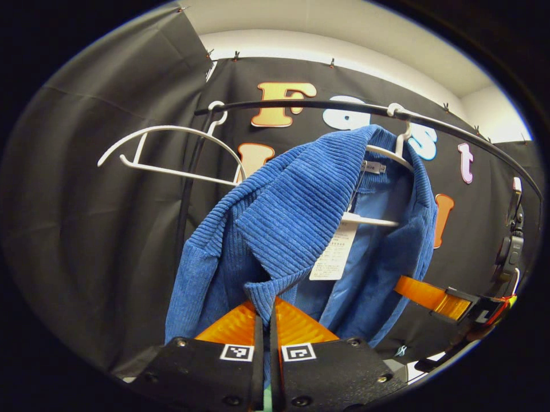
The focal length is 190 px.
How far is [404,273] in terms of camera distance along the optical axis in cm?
18.4

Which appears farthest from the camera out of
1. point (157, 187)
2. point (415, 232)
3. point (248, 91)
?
point (248, 91)

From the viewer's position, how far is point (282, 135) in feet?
2.449

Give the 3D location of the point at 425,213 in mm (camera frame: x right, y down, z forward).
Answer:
(196, 9, 177)

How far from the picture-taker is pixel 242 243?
0.413 feet

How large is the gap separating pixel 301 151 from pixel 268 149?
0.654 metres

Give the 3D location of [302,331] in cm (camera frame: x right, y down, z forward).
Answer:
(1.6, 8.0, 7.9)

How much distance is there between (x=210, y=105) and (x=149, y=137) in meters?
0.418

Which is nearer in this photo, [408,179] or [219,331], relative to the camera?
[219,331]

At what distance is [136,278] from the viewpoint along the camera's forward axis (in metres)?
0.552

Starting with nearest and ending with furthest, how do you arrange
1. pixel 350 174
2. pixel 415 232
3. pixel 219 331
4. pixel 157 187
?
pixel 219 331 → pixel 350 174 → pixel 415 232 → pixel 157 187

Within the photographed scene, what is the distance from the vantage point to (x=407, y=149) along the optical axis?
0.199m

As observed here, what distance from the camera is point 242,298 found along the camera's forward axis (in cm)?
13.3

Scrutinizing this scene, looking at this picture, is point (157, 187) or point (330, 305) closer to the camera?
point (330, 305)

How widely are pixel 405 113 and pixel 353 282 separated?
0.978ft

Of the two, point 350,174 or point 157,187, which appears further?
point 157,187

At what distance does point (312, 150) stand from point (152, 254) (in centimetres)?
84.3

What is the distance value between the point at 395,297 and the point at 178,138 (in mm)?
971

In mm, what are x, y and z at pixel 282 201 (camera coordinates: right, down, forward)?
(5, -3, 121)

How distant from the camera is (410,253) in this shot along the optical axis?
0.605ft

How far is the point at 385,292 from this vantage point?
0.197m

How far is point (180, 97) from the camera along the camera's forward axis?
0.634 metres

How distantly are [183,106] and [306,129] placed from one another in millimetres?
605
